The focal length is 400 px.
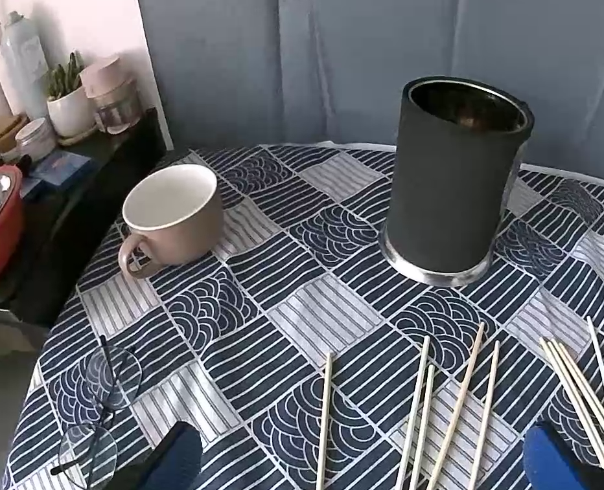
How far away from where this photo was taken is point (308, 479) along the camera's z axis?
0.806 feet

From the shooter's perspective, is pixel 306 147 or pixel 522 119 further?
pixel 306 147

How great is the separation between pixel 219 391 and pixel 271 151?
33.9 centimetres

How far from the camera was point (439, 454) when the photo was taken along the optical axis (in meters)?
0.25

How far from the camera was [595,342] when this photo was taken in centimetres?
29.3

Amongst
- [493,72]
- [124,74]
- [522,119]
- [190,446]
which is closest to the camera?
[190,446]

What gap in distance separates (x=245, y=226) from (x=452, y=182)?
22.8 centimetres

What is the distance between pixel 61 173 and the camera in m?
0.43

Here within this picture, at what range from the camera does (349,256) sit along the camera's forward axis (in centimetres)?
39.4

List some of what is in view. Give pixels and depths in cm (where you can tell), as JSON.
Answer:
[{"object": "upright black utensil holder", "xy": [456, 190], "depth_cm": 29.2}, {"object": "beige mug", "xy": [174, 219]}]

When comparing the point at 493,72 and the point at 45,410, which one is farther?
the point at 493,72

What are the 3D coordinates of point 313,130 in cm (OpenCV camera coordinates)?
(1.3, -15.5, 52.7)

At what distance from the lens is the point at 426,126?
273 mm

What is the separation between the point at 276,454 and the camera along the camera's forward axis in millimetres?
261

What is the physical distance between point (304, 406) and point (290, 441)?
3.1 centimetres

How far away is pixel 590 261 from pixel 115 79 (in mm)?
619

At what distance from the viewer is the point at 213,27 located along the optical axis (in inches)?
17.34

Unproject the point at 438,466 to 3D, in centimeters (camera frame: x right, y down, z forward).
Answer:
(9.4, 15.5, 23.9)
